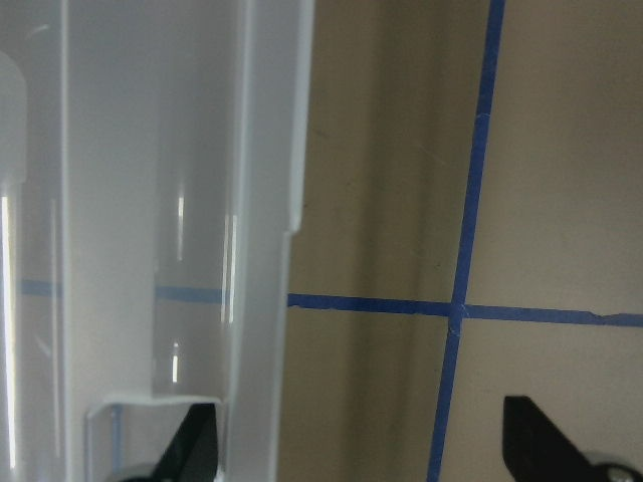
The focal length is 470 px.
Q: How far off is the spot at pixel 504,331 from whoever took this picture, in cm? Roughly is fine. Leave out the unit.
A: 34
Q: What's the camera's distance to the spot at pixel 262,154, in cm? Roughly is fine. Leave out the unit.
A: 30
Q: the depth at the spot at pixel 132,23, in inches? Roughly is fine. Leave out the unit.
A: 11
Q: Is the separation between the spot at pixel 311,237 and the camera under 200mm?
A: no
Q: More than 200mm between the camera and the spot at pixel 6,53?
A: yes
